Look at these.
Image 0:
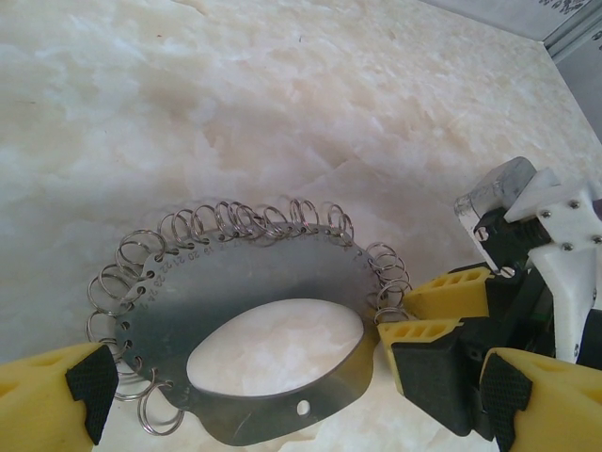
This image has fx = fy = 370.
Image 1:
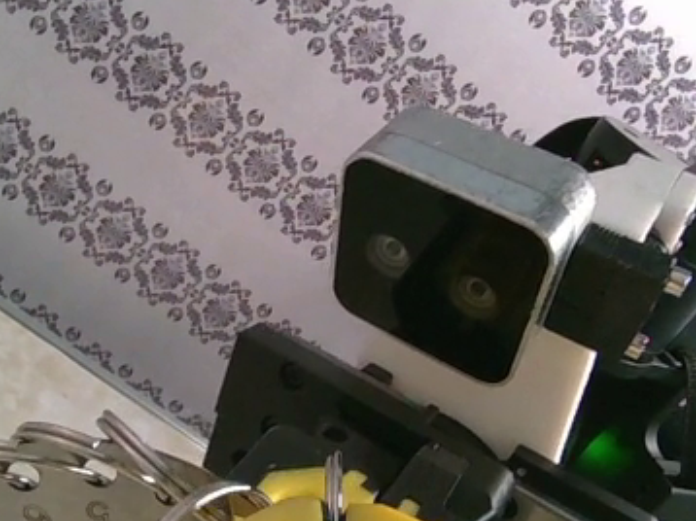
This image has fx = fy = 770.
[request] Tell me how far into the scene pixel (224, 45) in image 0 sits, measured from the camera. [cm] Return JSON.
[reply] {"result_cm": 29.3}
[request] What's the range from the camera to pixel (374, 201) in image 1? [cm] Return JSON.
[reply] {"result_cm": 14.2}
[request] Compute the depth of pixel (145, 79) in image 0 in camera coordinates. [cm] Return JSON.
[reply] {"result_cm": 24.9}
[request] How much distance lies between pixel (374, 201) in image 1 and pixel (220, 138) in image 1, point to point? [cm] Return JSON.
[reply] {"result_cm": 52.2}
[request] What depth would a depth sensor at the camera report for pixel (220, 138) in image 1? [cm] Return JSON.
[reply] {"result_cm": 64.4}
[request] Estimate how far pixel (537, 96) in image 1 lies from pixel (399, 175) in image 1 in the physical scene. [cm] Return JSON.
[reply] {"result_cm": 54.4}
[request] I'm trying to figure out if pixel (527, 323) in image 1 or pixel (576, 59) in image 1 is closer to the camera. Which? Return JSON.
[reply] {"result": "pixel (527, 323) in image 1"}
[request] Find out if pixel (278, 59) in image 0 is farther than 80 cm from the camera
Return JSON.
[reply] {"result": false}
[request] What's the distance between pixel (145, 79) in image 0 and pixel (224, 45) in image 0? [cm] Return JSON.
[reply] {"result_cm": 7.8}
